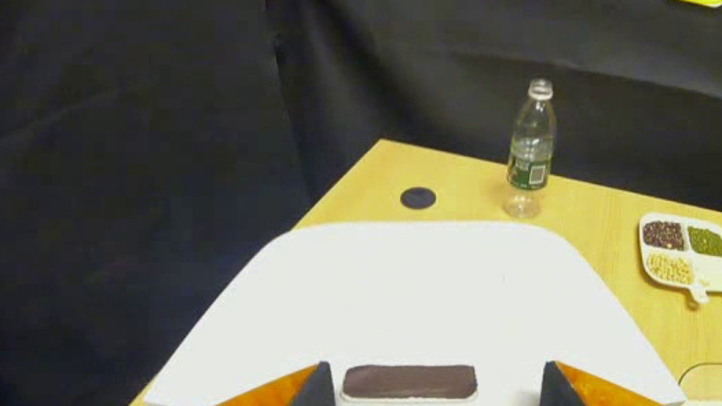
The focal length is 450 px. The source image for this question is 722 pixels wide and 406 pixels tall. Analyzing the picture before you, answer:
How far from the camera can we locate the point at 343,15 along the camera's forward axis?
2.364 ft

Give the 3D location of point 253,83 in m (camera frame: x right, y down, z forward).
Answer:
(-0.207, -0.246, 0.773)

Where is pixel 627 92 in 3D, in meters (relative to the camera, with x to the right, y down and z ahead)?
(0.418, -0.203, 0.585)

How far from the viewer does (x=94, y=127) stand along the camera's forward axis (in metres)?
0.594

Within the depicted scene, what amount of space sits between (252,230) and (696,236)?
79.6 centimetres

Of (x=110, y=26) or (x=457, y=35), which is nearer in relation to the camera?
(x=110, y=26)

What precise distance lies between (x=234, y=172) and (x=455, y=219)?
447 millimetres

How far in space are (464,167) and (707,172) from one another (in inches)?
17.41

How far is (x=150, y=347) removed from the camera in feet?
2.565

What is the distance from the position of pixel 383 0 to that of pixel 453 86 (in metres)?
0.211

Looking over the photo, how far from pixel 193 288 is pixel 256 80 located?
468mm

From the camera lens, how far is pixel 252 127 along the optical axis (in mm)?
806

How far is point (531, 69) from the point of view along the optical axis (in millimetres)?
639

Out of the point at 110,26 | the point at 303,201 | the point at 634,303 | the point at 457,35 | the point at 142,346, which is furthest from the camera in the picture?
the point at 303,201

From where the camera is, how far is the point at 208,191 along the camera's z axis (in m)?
0.788

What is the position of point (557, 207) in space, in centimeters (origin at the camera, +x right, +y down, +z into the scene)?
(27.9, 0.8, 58.0)

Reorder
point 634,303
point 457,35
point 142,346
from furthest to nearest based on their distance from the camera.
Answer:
point 142,346, point 457,35, point 634,303

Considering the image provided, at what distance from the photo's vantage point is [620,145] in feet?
2.104

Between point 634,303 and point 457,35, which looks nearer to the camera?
point 634,303

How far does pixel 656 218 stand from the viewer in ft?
1.664

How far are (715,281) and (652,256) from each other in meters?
0.094

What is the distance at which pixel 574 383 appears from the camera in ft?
0.411

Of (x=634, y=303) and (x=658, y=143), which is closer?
(x=634, y=303)
